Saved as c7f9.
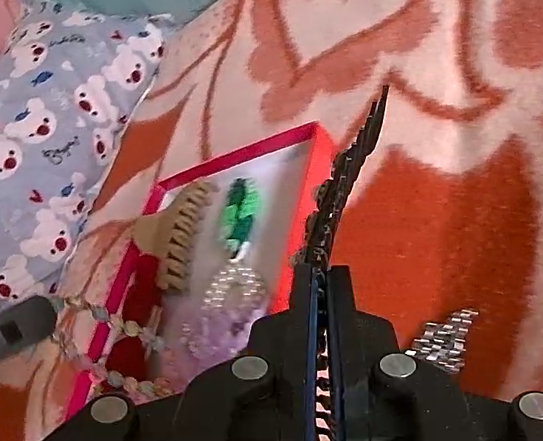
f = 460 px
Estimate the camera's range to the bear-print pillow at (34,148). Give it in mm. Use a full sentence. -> From the lens, the bear-print pillow at (34,148) is about 550 millimeters away.
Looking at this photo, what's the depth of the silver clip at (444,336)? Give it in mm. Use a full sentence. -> From the lens, the silver clip at (444,336) is about 225 millimeters away.
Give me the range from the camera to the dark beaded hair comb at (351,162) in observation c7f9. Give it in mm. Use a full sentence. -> Relative to the camera, the dark beaded hair comb at (351,162) in observation c7f9 sits at a depth of 143 millimeters.
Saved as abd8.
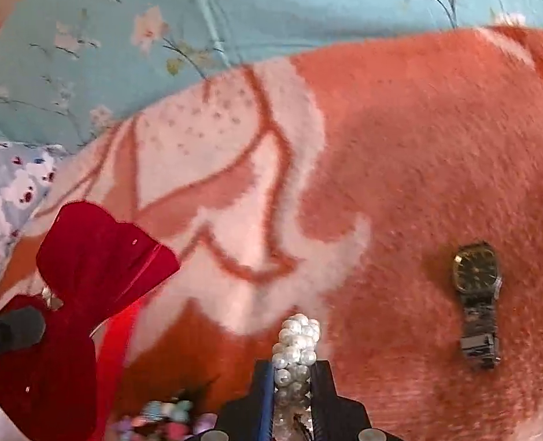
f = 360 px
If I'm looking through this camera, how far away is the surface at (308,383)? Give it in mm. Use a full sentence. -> From the viewpoint of this photo, the surface at (308,383) is 109 millimeters away.
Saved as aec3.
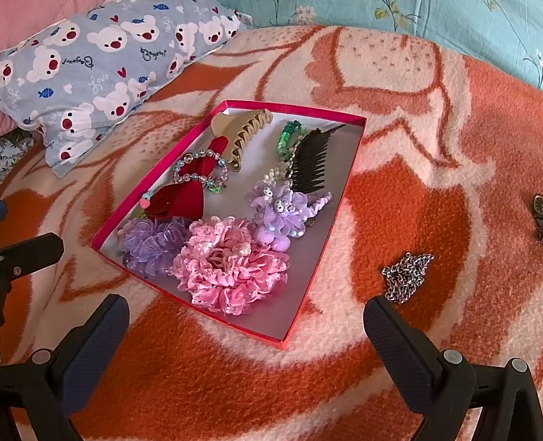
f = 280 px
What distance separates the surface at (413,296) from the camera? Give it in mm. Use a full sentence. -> From the lens, the surface at (413,296) is about 218 millimeters away.
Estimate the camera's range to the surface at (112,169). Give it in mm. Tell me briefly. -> The depth of the surface at (112,169) is 354 millimeters.
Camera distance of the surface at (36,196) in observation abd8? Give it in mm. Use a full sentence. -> The depth at the surface at (36,196) in observation abd8 is 560 millimeters.
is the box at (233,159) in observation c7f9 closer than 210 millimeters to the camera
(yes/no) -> No.
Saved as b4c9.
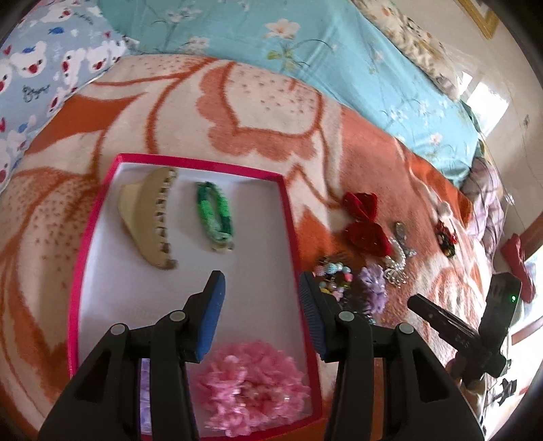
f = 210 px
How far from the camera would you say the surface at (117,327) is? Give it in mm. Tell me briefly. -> The surface at (117,327) is at a depth of 61 millimeters.
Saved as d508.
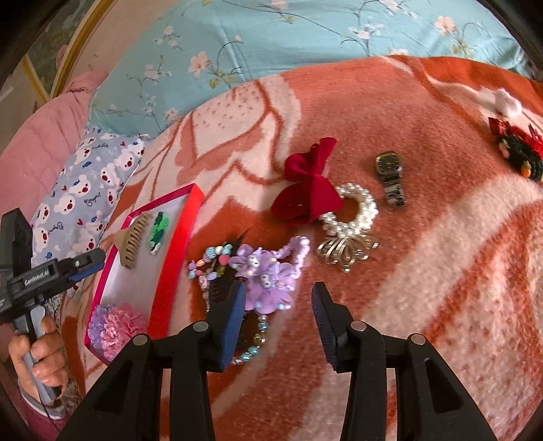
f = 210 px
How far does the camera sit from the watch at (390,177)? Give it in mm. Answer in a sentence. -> The distance between the camera and the watch at (390,177) comes out to 183 millimeters.
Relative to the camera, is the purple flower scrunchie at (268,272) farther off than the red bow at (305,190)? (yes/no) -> No.
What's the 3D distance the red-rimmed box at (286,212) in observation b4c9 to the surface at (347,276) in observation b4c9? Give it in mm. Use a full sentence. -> Taking depth into account, the red-rimmed box at (286,212) in observation b4c9 and the surface at (347,276) in observation b4c9 are 108 millimeters apart.
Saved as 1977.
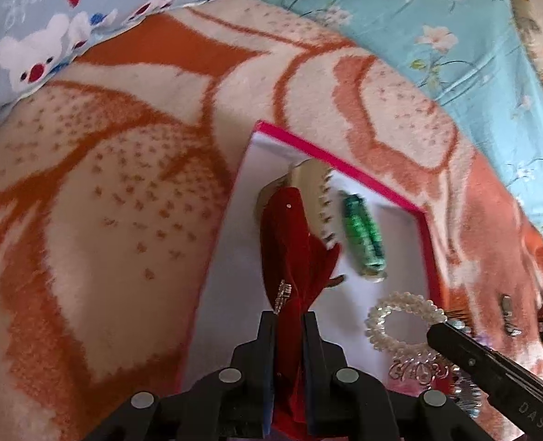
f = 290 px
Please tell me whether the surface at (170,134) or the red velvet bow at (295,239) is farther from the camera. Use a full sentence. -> Between the surface at (170,134) and the red velvet bow at (295,239), the more distant from the lens is the surface at (170,134).
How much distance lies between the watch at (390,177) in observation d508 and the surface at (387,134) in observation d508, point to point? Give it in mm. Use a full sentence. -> The distance from the watch at (390,177) in observation d508 to the surface at (387,134) in observation d508 is 70 millimeters.
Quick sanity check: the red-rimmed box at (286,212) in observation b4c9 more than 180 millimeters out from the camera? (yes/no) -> Yes.
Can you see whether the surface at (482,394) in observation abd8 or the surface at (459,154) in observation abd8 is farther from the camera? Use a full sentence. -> Of the surface at (482,394) in observation abd8 and the surface at (459,154) in observation abd8, the one farther from the camera is the surface at (459,154) in observation abd8.
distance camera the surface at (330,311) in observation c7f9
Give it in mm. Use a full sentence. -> The surface at (330,311) in observation c7f9 sits 104 millimeters from the camera.
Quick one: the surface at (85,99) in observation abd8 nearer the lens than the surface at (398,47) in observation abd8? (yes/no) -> No.
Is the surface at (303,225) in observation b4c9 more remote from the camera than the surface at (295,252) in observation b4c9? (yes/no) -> Yes.
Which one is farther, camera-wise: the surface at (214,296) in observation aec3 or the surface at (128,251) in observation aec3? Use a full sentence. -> Checking the surface at (214,296) in observation aec3 against the surface at (128,251) in observation aec3, the farther from the camera turns out to be the surface at (128,251) in observation aec3.
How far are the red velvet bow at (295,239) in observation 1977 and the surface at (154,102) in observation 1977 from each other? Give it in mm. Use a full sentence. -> Measured point to point, the red velvet bow at (295,239) in observation 1977 and the surface at (154,102) in observation 1977 are 188 millimeters apart.
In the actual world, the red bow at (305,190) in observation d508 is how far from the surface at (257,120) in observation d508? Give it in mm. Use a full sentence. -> The distance from the red bow at (305,190) in observation d508 to the surface at (257,120) in observation d508 is 230 millimeters.
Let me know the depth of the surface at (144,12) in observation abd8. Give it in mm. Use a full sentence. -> The surface at (144,12) in observation abd8 sits 387 millimeters from the camera.
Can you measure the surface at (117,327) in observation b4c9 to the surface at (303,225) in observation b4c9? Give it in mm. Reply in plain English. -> Straight-line distance, the surface at (117,327) in observation b4c9 to the surface at (303,225) in observation b4c9: 241 millimeters.
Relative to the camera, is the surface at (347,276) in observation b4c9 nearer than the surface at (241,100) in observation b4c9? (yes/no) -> Yes.
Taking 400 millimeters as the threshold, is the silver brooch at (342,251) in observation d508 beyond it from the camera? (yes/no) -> No.
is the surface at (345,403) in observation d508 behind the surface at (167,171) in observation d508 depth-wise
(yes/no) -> No.
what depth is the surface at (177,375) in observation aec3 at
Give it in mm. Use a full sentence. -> From the look of it, the surface at (177,375) in observation aec3 is 185 millimeters from the camera.
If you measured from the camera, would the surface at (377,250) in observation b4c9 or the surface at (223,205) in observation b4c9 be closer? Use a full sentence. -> Out of the surface at (377,250) in observation b4c9 and the surface at (223,205) in observation b4c9, closest to the camera is the surface at (223,205) in observation b4c9.
